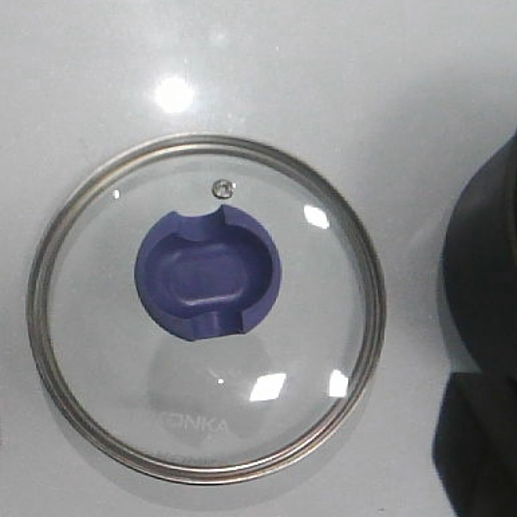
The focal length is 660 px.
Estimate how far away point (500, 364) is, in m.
0.294
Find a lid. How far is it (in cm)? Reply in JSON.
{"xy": [206, 293], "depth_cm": 27.8}
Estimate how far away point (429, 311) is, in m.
0.330
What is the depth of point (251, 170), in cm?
34.7
